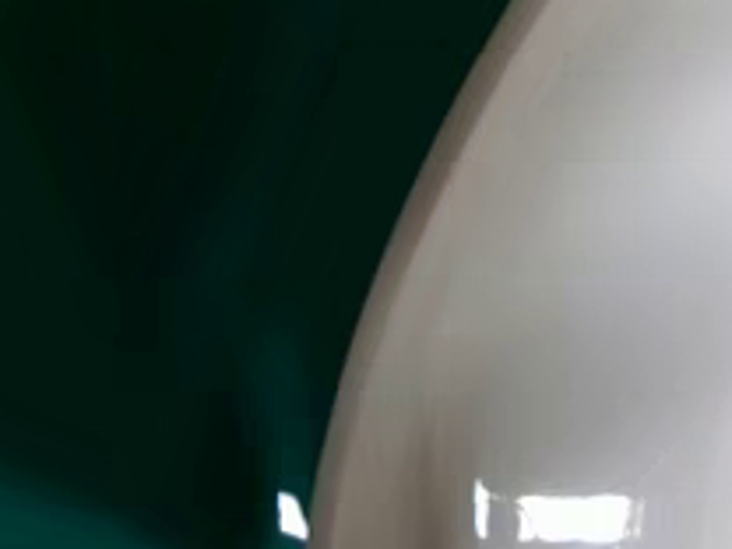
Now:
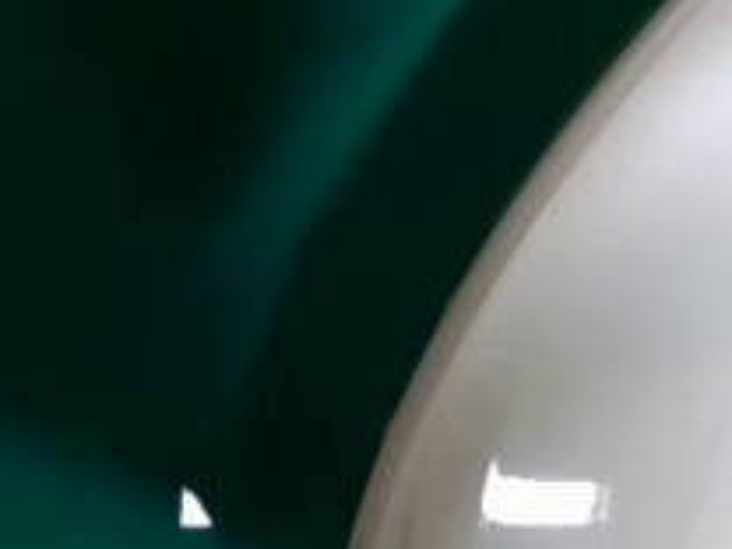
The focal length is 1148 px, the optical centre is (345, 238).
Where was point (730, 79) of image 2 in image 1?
out of view
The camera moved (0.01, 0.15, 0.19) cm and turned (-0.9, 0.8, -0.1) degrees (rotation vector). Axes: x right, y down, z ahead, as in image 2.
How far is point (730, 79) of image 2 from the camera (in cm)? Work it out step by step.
Same point in image 1: out of view, so can't triangulate
Depth ≈ 9.0 cm
